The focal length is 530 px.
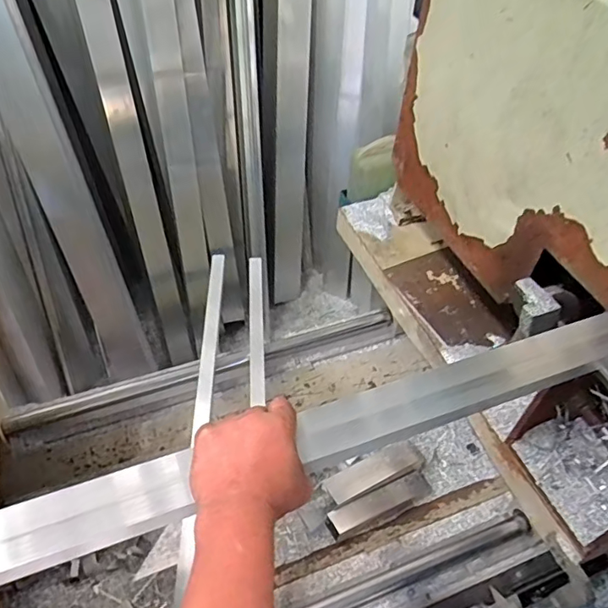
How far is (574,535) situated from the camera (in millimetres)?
705

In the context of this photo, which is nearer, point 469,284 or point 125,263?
point 469,284

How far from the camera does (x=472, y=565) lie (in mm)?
800

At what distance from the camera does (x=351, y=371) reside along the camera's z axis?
1.07 meters

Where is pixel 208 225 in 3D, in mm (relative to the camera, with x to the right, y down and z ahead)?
(-262, -215, 1468)

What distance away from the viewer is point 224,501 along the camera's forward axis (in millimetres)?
401

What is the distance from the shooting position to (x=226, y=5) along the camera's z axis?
1363mm

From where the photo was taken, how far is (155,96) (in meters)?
1.22

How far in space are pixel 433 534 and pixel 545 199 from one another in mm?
529

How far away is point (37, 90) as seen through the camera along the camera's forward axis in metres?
1.10

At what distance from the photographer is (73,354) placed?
1455mm

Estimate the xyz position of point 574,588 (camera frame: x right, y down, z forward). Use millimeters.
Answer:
(367, 387, 718)

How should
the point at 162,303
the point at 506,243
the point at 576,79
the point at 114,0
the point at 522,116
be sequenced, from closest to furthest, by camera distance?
the point at 576,79 < the point at 522,116 < the point at 506,243 < the point at 114,0 < the point at 162,303

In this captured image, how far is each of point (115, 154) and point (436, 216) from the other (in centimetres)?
78.9

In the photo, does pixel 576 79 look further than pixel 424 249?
No

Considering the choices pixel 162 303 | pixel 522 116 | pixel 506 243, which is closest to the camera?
pixel 522 116

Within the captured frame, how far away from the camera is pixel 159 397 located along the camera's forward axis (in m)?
0.96

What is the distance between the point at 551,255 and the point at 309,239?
46.31 inches

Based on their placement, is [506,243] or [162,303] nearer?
[506,243]

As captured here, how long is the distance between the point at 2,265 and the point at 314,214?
92.6 cm

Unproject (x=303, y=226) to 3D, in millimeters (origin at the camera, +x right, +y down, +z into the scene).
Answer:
(-3, -254, 1758)

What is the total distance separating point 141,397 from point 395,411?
54.1 cm

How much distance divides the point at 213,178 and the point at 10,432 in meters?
0.81
